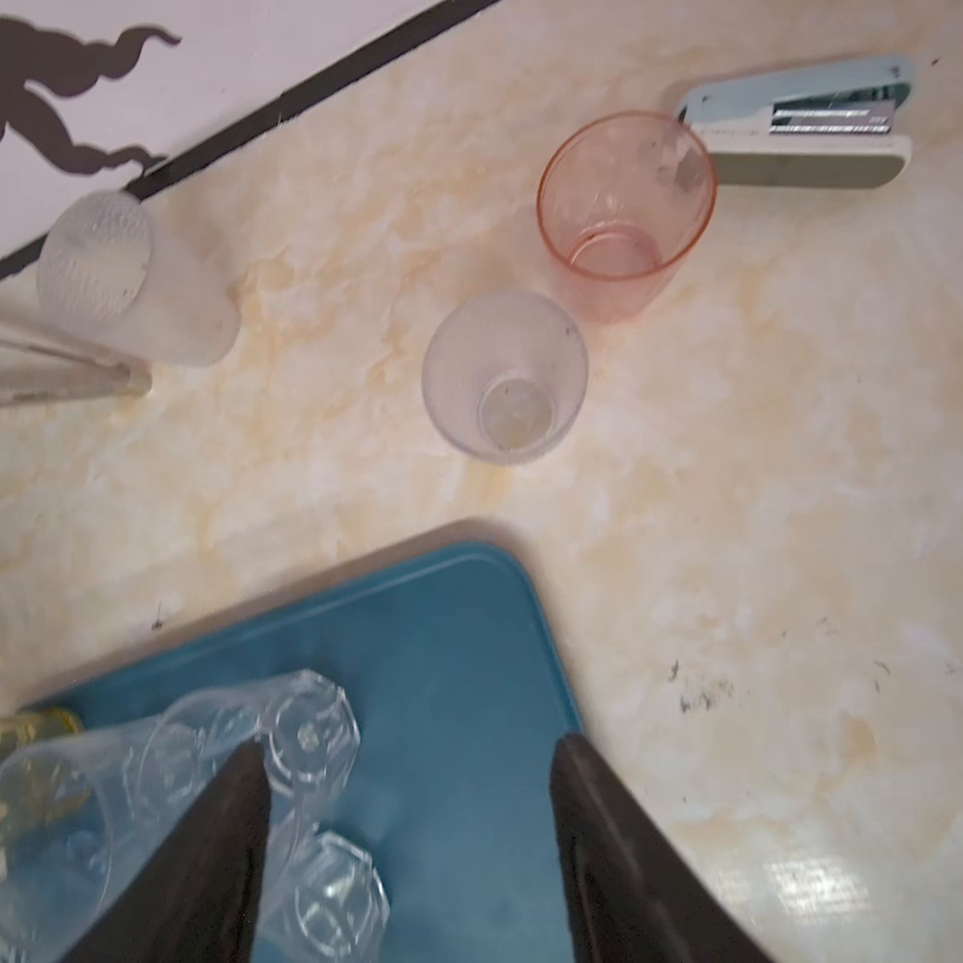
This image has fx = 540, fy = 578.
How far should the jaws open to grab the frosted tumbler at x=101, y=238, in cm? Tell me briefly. The frosted tumbler at x=101, y=238 has a width of 6.9cm.
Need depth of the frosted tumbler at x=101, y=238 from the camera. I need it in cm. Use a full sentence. Along the camera's viewing axis, the frosted tumbler at x=101, y=238 is 29.9cm out.
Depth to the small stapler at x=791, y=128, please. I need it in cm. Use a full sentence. The z-distance from the camera to the small stapler at x=791, y=128 is 27.3cm.
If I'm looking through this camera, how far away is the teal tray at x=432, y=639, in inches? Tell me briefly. The teal tray at x=432, y=639 is at a depth of 12.2in.
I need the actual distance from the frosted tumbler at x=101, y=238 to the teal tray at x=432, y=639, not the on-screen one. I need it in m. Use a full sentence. The segment joining the frosted tumbler at x=101, y=238 and the teal tray at x=432, y=639 has a length of 0.279m.
